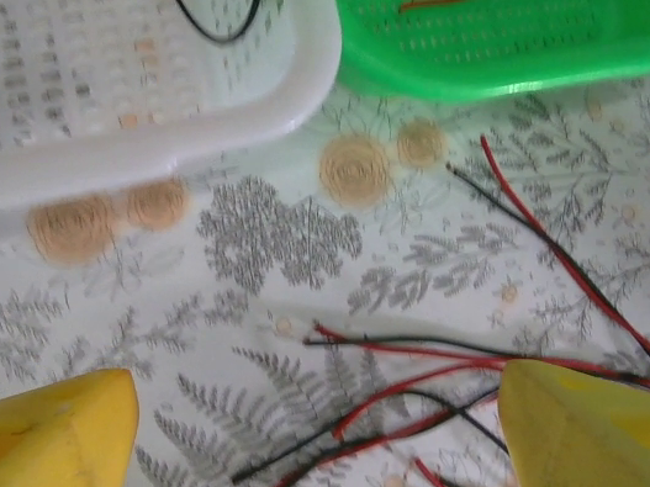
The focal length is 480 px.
**Question:** Would the green plastic basket at (613,14) be cut away before the middle if you cropped the photo bit by bit from its right side?
**Answer:** yes

**Question:** To centre the green plastic basket at (613,14), which direction would be productive to pan, left or right?
**Answer:** right

